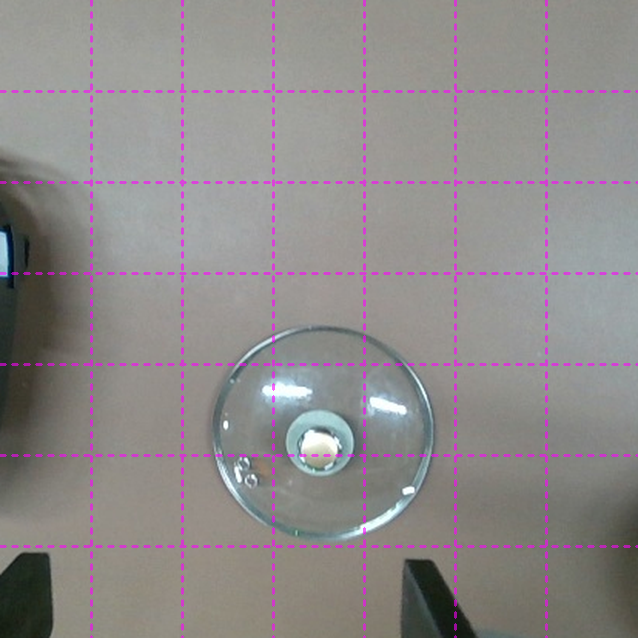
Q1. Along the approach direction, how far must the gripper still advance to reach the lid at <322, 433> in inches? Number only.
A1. 17.4

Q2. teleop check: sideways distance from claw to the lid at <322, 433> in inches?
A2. 2.7 right

